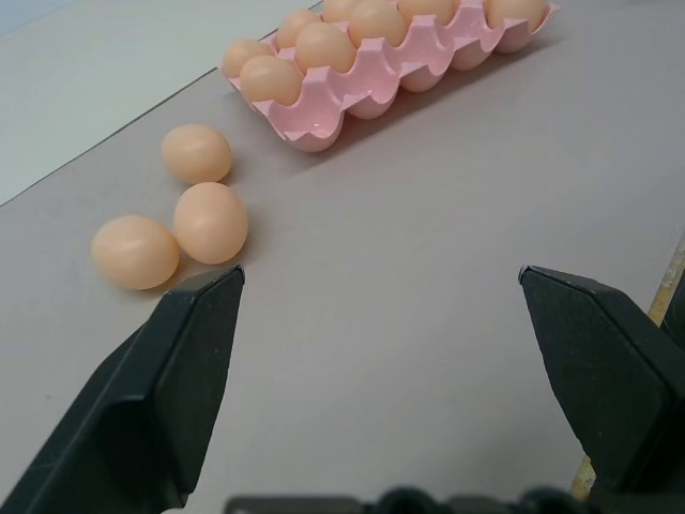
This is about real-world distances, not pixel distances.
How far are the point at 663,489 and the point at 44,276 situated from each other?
29.2cm

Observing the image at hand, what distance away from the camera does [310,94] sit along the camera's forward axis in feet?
0.917

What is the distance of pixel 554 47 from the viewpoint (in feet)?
1.014

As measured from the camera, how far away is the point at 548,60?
301 mm

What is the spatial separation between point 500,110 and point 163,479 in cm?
28.0

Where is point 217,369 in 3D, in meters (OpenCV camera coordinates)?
(-0.024, 0.022, 0.081)

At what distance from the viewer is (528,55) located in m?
0.310

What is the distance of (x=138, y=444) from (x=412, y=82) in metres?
0.271

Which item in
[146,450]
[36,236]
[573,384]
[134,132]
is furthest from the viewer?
[134,132]

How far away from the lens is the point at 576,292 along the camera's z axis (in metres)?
0.081

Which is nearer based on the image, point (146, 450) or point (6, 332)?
point (146, 450)

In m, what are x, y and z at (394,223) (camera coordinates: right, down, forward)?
(0.027, -0.019, 0.228)

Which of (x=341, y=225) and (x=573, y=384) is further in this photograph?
(x=341, y=225)

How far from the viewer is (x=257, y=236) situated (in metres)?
0.240

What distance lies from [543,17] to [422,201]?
182 millimetres

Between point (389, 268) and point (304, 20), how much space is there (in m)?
0.211

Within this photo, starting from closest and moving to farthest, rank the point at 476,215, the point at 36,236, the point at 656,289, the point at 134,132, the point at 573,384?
1. the point at 573,384
2. the point at 656,289
3. the point at 476,215
4. the point at 36,236
5. the point at 134,132

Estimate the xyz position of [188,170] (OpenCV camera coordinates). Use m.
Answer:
(-0.096, -0.055, 0.261)

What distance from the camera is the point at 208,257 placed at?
21.6cm

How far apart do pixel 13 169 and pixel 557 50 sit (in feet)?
1.401

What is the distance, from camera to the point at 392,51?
291mm

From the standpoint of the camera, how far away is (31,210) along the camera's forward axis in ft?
0.953

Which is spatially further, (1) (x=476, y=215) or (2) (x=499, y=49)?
(2) (x=499, y=49)
